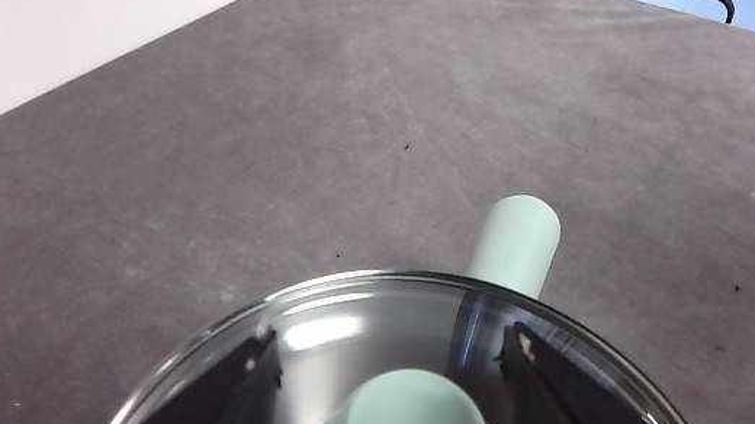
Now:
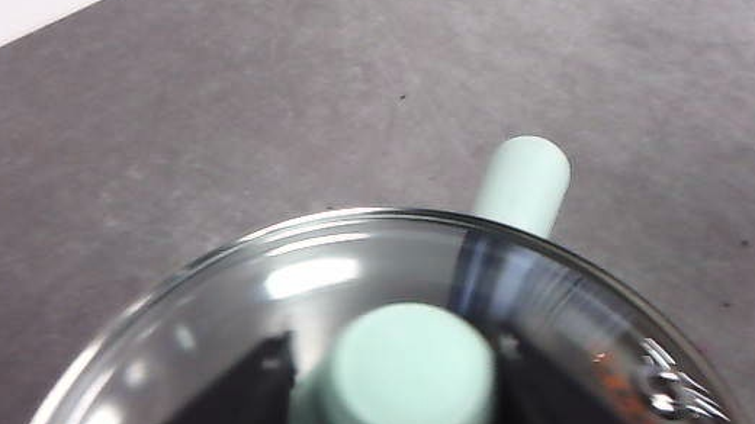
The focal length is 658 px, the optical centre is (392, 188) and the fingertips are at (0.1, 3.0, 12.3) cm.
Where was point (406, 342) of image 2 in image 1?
[407, 406]
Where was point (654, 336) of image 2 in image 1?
[635, 392]
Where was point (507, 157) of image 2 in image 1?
[501, 216]
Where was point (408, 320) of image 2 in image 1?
[409, 386]
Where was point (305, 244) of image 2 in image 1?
[317, 304]
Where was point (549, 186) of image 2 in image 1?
[540, 244]
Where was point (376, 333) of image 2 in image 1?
[380, 397]
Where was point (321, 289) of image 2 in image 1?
[333, 343]
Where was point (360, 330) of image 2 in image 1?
[367, 394]
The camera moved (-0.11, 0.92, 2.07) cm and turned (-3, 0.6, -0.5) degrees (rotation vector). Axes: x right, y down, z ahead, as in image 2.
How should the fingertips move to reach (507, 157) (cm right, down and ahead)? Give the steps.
Same point in image 1: (501, 216)
Lens distortion: small
With the camera's turn undone = (501, 216) rotated by (3, -0.6, 0.5) degrees = (494, 182)
Shift in y = 182 - 157 = 25 px
Pixels from centre = 182 - 188 = -6 px
Depth = (focal length * move down - pixels from centre * move ahead) / shift = (658 * 0.92 - (-6) * 2.07) / 25 = (605.36 - (-12.42)) / 25 = 617.78 / 25 = 24.7 cm
Right of the camera = (x - centre x) * depth / focal length = (507 - 392) * 24.7 / 658 = 4.3 cm
Down from the camera = (y - centre y) * depth / focal length = (157 - 188) * 24.7 / 658 = -1.2 cm
Offset = (right, down, depth) - fingertips = (4.3, -1.2, 24.7) - (0.1, 3.0, 12.3) = (4.2, -4.2, 12.4) cm
Between the fingers? no
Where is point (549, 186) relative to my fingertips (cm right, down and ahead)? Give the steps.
Same point in image 1: (540, 244)
Lens distortion: small
With the camera's turn undone = (540, 244) rotated by (3, -0.6, 0.5) degrees = (532, 211)
Shift in y = 211 - 186 = 25 px
Pixels from centre = 211 - 188 = 23 px
Depth = (focal length * move down - pixels from centre * move ahead) / shift = (658 * 0.92 - 23 * 2.07) / 25 = (605.36 - 47.61) / 25 = 557.75 / 25 = 22.3 cm
Right of the camera = (x - centre x) * depth / focal length = (549 - 392) * 22.3 / 658 = 5.3 cm
Down from the camera = (y - centre y) * depth / focal length = (186 - 188) * 22.3 / 658 = -0.1 cm
Offset = (right, down, depth) - fingertips = (5.3, -0.1, 22.3) - (0.1, 3.0, 12.3) = (5.2, -3.1, 10.0) cm
Between the fingers? no
